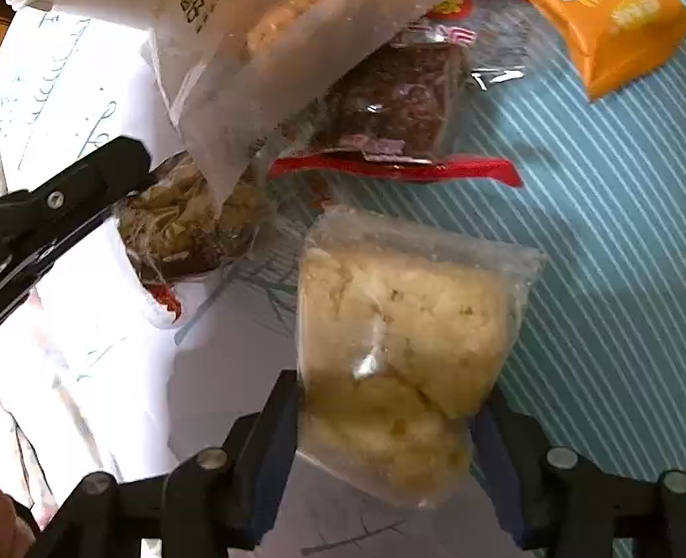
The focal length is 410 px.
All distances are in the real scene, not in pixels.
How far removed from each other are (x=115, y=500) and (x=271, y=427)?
42mm

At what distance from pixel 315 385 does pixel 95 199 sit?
0.087 m

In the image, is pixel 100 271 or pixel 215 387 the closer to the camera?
pixel 215 387

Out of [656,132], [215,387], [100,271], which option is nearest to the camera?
[656,132]

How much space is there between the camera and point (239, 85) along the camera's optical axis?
0.095 m

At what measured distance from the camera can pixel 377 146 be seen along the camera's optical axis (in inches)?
4.18

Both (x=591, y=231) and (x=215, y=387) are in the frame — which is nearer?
(x=591, y=231)

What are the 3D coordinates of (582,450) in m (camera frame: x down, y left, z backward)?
(0.060, -0.080, -0.115)

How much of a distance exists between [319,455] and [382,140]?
94 mm

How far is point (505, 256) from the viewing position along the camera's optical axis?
0.101m

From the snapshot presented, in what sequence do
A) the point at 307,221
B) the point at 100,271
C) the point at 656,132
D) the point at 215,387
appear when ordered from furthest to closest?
the point at 100,271, the point at 215,387, the point at 307,221, the point at 656,132

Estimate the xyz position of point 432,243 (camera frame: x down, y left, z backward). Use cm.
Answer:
(-1.0, -2.4, -10.7)

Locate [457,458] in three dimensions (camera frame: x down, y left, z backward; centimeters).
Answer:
(5.2, -3.2, -10.6)

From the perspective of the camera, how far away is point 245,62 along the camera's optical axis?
3.64 inches

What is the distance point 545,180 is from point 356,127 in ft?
0.191

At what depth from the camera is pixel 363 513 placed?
154 mm

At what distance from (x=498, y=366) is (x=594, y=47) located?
3.37 inches

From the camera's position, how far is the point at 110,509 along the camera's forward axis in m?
0.063

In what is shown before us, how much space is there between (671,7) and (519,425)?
0.386ft

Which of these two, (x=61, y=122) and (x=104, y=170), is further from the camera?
(x=61, y=122)

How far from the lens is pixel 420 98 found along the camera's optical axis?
3.99 inches

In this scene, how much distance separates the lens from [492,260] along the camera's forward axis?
100mm

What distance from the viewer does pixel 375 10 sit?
0.083 meters
